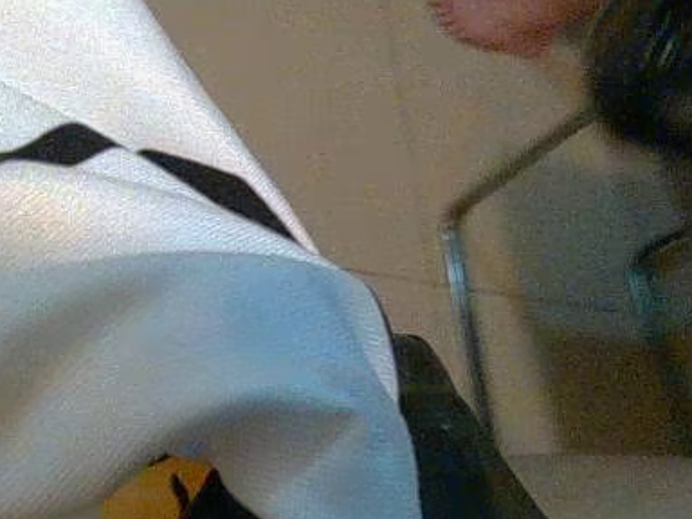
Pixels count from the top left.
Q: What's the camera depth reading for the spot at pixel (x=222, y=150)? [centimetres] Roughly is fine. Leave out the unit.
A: 9
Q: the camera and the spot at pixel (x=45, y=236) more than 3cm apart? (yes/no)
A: Yes.
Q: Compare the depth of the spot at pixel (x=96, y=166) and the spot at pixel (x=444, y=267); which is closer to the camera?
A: spot at pixel (x=96, y=166)
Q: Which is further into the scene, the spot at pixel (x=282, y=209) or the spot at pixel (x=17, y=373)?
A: spot at pixel (x=282, y=209)
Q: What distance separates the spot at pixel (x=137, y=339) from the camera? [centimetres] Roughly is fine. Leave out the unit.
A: 6
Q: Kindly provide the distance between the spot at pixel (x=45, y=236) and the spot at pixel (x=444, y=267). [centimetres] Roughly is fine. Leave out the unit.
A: 86
